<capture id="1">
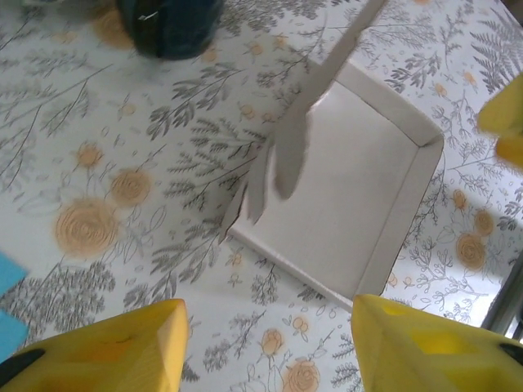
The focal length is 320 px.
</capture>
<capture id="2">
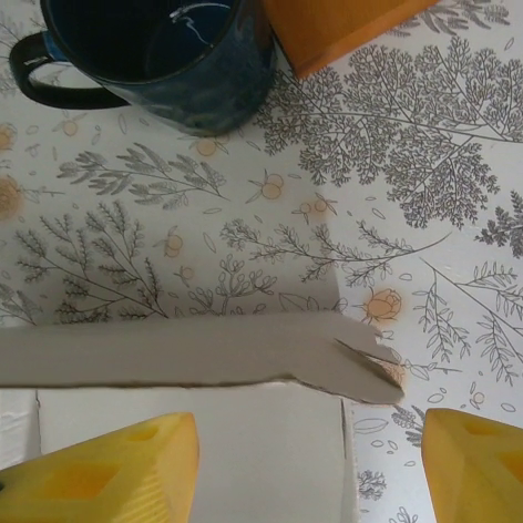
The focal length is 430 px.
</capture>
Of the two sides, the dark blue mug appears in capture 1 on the left.
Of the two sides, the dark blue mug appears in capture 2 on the left.
